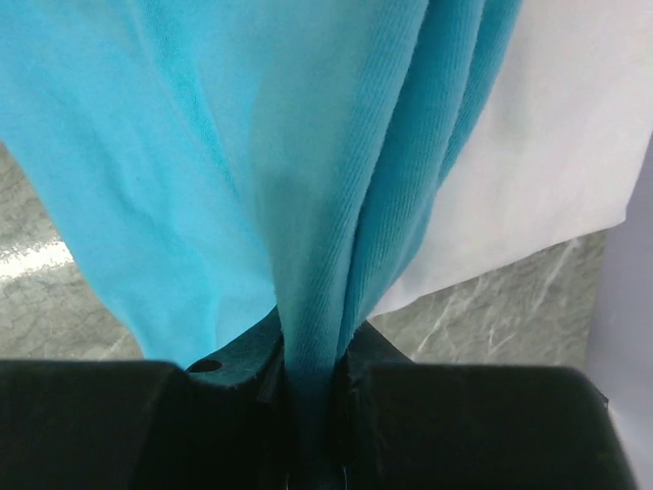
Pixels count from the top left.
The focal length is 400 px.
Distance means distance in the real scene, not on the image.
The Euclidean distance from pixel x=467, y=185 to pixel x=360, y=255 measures 16 cm.
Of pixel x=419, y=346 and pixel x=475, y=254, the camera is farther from pixel x=419, y=346.
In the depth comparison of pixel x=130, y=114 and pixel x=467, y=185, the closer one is pixel x=130, y=114.
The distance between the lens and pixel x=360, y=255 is 9 cm.
